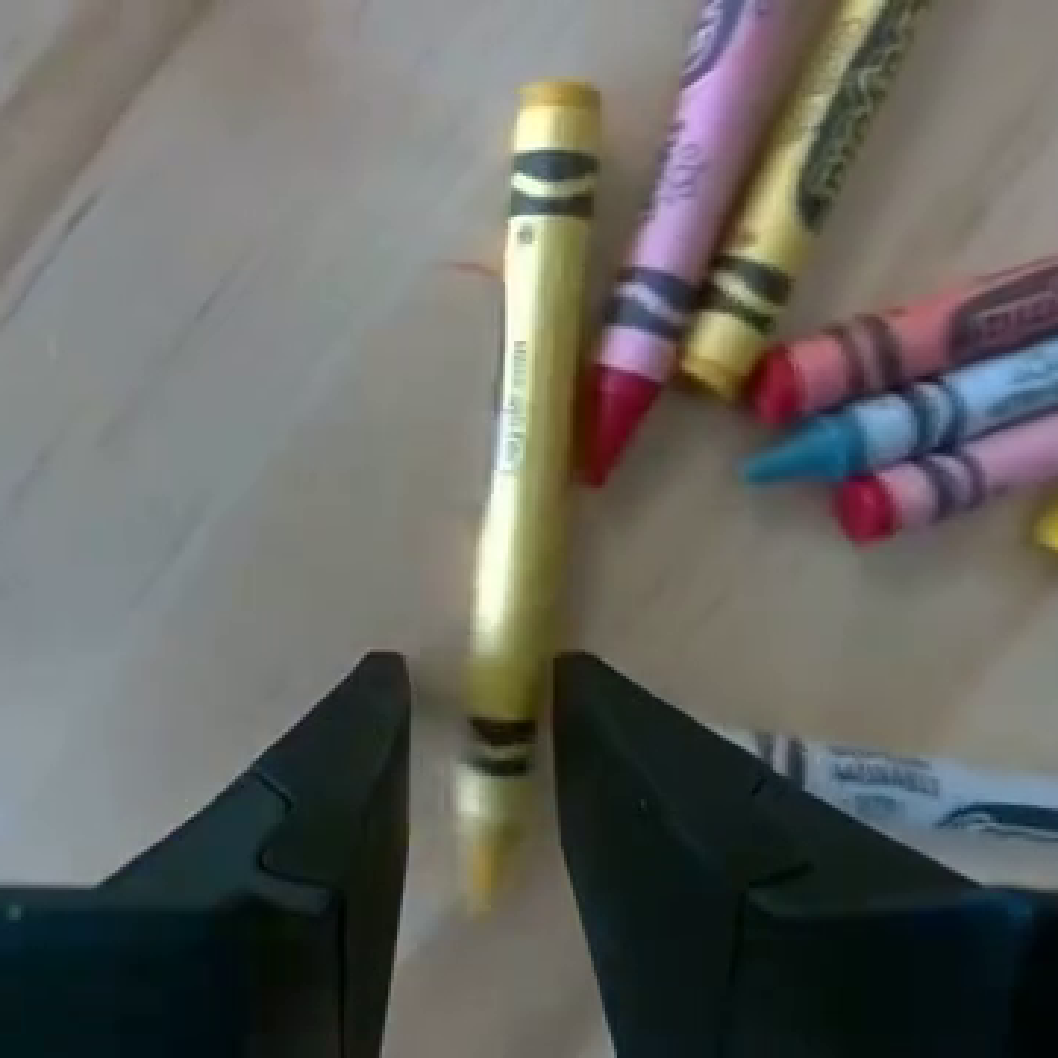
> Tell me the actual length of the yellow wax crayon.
3.6 in.
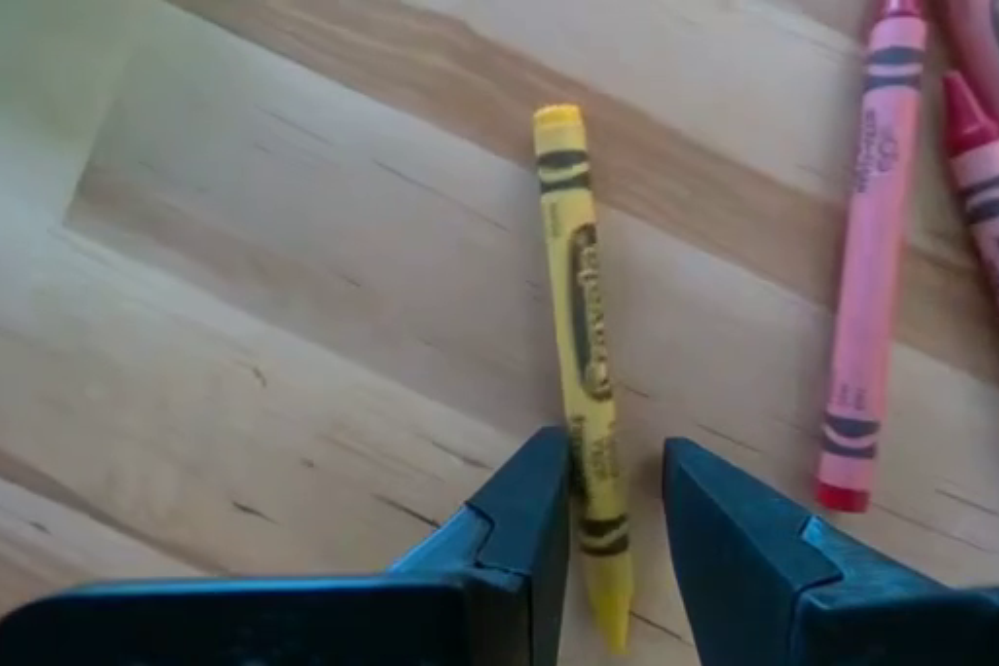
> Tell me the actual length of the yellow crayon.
3.8 in.
